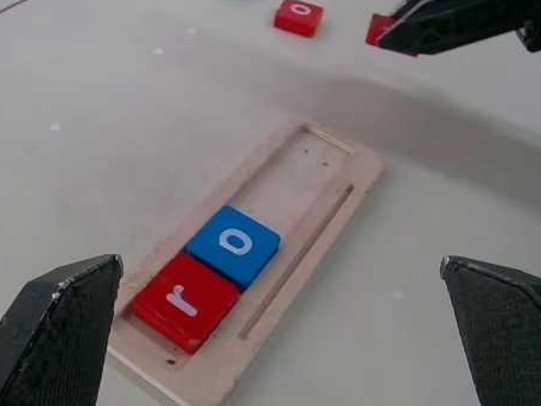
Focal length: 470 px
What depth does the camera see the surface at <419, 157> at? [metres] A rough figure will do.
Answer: 0.28 metres.
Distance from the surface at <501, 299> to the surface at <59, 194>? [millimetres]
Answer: 182 millimetres.
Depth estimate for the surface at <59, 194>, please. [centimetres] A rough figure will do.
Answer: 20 centimetres.
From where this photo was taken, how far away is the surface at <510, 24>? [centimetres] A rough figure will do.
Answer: 25 centimetres.
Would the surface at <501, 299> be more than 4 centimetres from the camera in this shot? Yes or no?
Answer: Yes.
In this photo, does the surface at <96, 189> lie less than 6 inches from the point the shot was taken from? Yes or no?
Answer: No.
